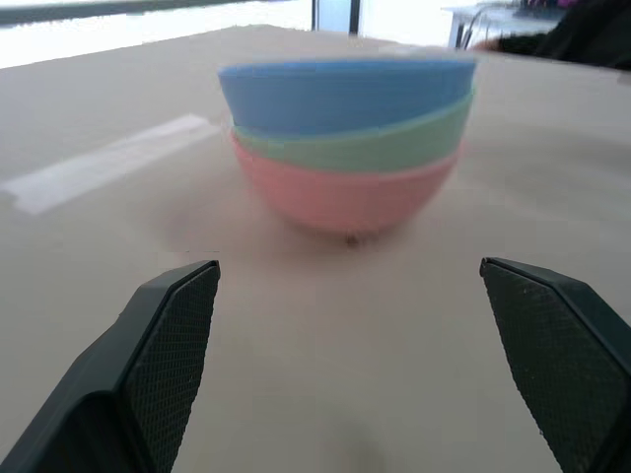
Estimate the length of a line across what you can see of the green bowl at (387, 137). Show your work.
True size ~ 10.8 cm
Opposite edges: (264, 156), (464, 126)
Apparent size = sqrt((464 - 264)**2 + (156 - 126)**2) = 202 px
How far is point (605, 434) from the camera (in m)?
0.060
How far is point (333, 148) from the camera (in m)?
0.183
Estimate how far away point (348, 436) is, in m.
0.129
